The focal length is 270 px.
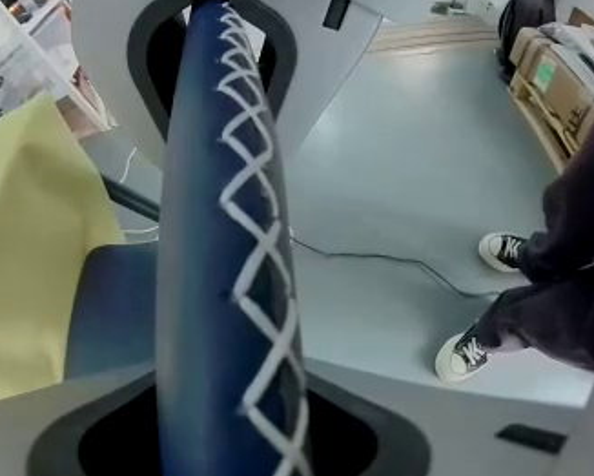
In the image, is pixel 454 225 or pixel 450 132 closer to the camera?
pixel 454 225

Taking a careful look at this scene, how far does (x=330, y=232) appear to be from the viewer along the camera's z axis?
0.953m

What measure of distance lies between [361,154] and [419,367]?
755mm

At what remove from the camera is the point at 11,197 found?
8.07 inches

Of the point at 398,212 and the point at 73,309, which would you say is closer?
the point at 73,309

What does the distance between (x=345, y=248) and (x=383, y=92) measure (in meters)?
0.775

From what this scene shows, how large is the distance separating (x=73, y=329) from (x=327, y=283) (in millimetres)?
726

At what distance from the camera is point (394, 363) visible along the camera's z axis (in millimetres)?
791

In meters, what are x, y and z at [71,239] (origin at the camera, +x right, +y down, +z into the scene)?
(-0.305, 0.006, 0.297)

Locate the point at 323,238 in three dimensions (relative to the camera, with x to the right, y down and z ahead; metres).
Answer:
(0.089, 0.000, 0.947)

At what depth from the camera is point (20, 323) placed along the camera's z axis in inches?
7.72

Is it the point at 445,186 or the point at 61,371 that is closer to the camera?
the point at 61,371

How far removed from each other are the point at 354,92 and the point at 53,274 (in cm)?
131.7

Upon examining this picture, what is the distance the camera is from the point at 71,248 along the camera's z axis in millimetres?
295

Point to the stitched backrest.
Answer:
(226,305)

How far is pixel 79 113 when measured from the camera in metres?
1.331

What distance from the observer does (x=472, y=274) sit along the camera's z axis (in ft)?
2.829

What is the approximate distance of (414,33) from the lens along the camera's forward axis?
4.548ft
